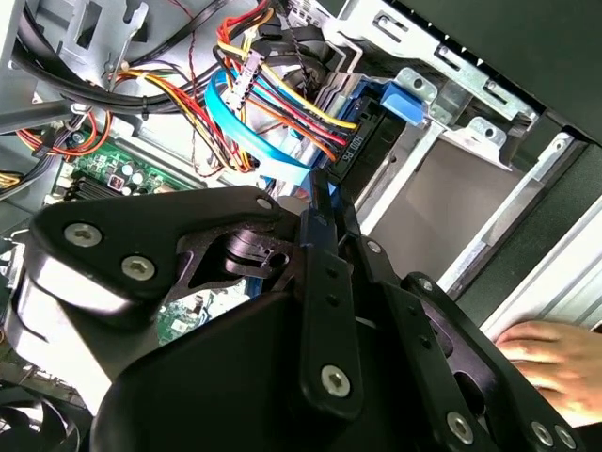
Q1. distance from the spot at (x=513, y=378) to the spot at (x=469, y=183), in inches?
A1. 5.7 in.

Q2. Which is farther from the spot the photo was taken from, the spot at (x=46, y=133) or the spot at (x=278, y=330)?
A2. The spot at (x=46, y=133).

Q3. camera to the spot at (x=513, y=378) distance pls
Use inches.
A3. 3.6 in.

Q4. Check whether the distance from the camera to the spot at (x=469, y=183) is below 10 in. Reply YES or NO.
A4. YES.

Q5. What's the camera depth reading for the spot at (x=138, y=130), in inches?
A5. 11.7 in.

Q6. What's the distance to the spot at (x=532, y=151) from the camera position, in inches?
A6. 5.6 in.

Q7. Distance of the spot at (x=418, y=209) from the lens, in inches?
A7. 10.6 in.

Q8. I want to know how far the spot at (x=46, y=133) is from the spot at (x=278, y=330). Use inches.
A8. 10.0 in.

